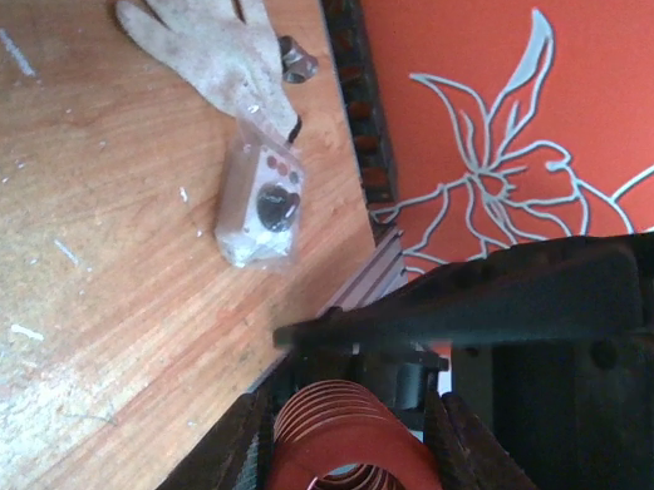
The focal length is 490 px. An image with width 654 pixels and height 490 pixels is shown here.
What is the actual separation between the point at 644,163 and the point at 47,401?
636mm

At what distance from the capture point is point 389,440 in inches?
3.30

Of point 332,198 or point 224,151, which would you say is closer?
point 224,151

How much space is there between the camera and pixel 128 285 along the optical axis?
0.34m

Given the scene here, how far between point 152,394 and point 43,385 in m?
0.08

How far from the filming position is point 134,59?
35.1 cm

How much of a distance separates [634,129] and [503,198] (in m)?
0.17

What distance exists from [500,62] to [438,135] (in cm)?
12.2

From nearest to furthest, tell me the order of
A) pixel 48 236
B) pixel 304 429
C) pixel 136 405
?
pixel 304 429 < pixel 48 236 < pixel 136 405

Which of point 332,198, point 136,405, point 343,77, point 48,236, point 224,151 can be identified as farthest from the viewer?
point 343,77

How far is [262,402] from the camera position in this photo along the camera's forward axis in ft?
0.28

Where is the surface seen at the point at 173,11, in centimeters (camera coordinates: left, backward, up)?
(11.5, -37.1, 17.6)

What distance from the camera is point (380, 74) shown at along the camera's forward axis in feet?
2.19

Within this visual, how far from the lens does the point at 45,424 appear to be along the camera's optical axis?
288mm

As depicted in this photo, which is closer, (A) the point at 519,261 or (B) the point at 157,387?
(A) the point at 519,261

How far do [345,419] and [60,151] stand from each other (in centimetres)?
28.5

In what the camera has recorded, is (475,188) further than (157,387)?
Yes

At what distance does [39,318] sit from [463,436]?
287 millimetres

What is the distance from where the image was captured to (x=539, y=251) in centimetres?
14.1

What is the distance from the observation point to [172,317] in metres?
0.37

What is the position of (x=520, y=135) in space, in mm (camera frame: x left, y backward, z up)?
(-248, -617, 140)

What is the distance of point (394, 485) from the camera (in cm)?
9.2

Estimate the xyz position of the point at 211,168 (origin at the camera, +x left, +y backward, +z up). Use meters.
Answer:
(0.096, -0.413, 0.064)
